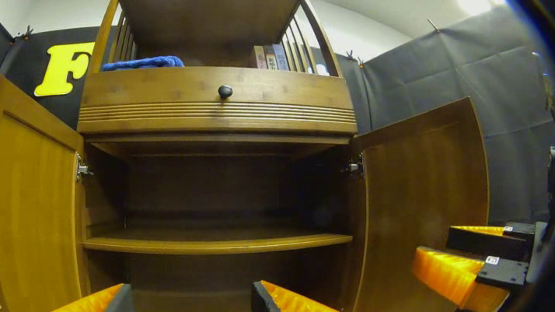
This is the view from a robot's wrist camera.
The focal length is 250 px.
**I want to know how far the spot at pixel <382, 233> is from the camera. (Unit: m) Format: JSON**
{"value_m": 0.407}

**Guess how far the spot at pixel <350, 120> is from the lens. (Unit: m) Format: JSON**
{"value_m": 0.532}

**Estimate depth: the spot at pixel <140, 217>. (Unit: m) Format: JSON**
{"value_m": 0.688}

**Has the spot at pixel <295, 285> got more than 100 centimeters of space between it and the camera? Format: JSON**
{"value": false}

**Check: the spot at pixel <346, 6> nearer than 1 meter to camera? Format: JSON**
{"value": false}

